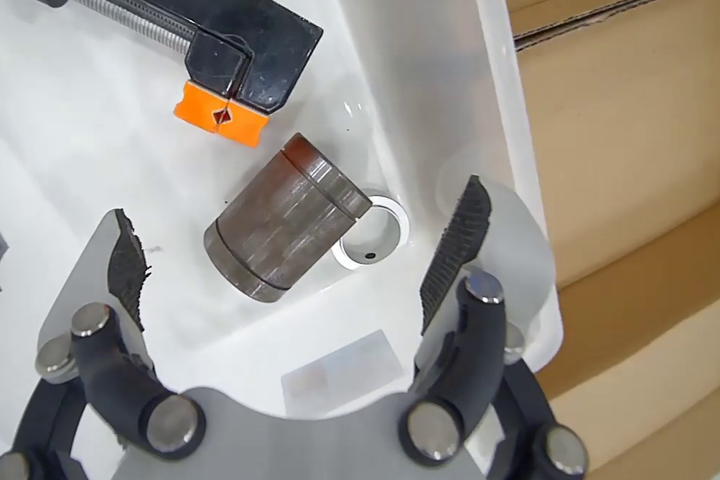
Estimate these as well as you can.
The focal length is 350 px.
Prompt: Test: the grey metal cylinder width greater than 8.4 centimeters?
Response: Nope.

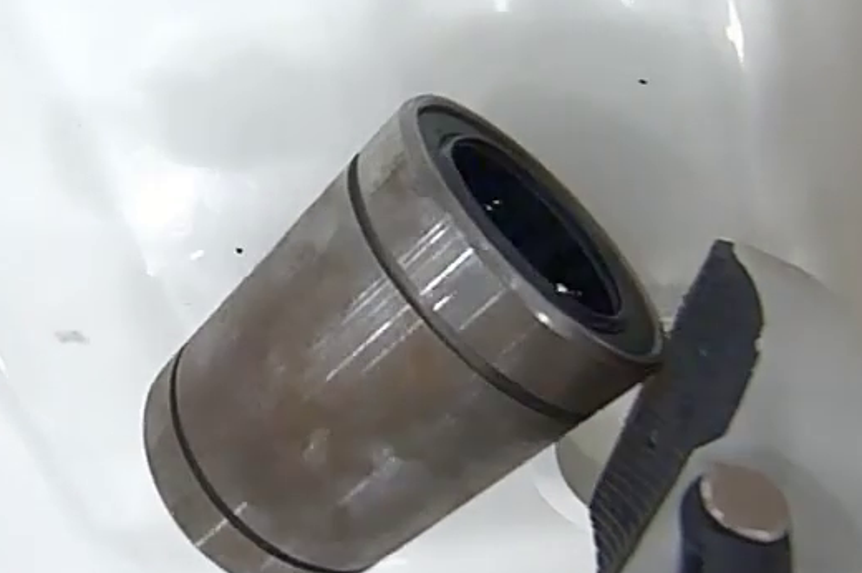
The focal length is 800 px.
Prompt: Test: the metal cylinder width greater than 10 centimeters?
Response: Nope.

